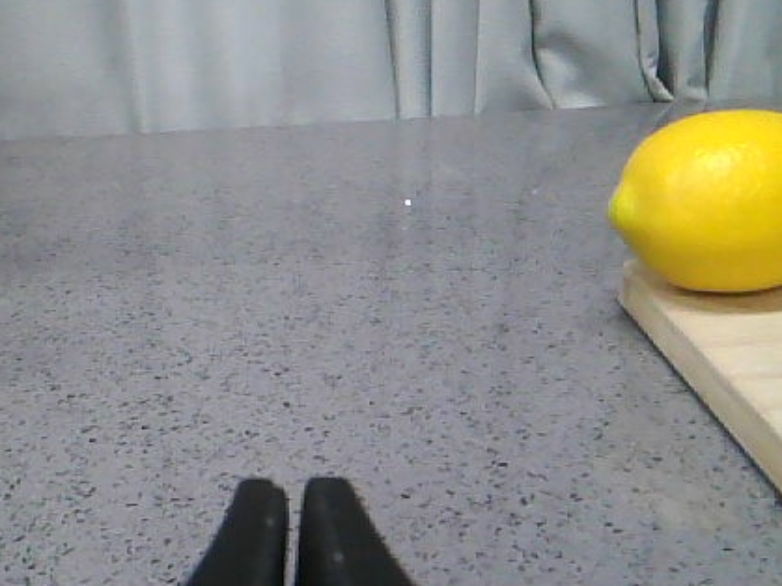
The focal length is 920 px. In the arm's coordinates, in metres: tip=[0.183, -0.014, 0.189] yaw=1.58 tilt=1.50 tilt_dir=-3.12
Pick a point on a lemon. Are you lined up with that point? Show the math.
Lemon: at (732, 198)
Where the gripper would land if lowered vertically: below the picture
Error right in the picture ~ 0.144 m
Error up in the picture ~ 0.194 m
Picture right, in the arm's axes = (cos(yaw), sin(yaw)) = (cos(1.58), sin(1.58)) = (-0.009, 1.000)
Picture up, in the arm's axes = (-sin(yaw), cos(yaw)) = (-1.000, -0.009)
Move = error right * picture right + error up * picture up = 0.144 * (-0.009, 1.000) + 0.194 * (-1.000, -0.009) = (-0.195, 0.142) m
New position = tip + move = (0.183, -0.014) + (-0.195, 0.142) = (-0.012, 0.128) m
Length of the move = sqrt((-0.195)**2 + 0.142**2) = 0.241 m
Lined up (within 0.02 m)? 0.241 >= 0.02, so no
